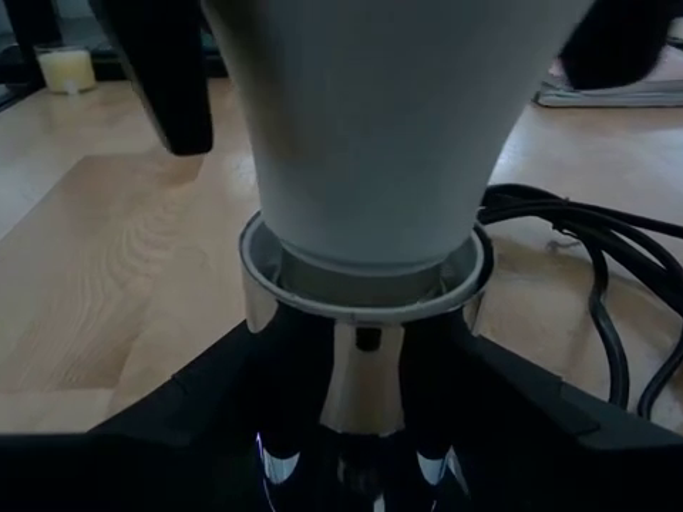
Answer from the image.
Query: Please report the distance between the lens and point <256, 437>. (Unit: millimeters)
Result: About 81 mm
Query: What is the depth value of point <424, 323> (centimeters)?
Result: About 7.8 cm
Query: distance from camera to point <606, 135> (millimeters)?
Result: About 368 mm
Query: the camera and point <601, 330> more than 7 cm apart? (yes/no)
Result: Yes
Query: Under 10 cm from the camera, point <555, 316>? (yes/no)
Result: No
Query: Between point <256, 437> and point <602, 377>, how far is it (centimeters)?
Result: About 13.2 cm
